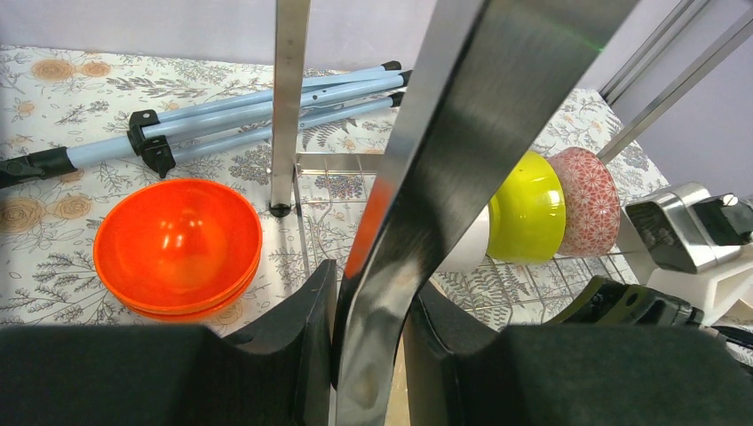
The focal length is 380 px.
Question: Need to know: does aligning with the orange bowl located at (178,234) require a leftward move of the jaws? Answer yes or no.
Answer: yes

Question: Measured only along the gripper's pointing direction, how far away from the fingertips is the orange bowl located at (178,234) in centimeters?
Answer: 10.2cm from the fingertips.

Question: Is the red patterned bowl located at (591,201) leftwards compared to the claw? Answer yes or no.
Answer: no

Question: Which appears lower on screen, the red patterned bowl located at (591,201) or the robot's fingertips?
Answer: The robot's fingertips are lower in the picture.

